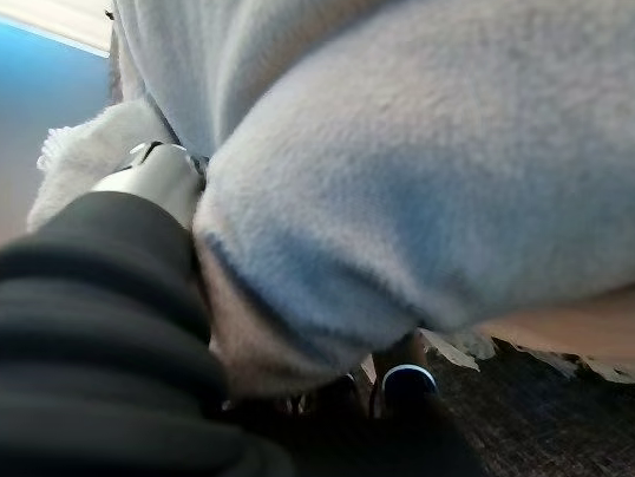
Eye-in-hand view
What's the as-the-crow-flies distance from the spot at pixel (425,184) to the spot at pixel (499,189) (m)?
Just about 0.009 metres.
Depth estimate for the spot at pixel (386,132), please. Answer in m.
The depth is 0.051 metres.
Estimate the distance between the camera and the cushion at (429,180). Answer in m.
I'd estimate 0.052 metres.
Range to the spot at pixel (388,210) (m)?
Around 0.055 metres.
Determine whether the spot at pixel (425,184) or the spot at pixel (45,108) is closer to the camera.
The nearer one is the spot at pixel (425,184).
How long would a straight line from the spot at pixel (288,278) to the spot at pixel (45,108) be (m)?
I'd say 0.492 metres.
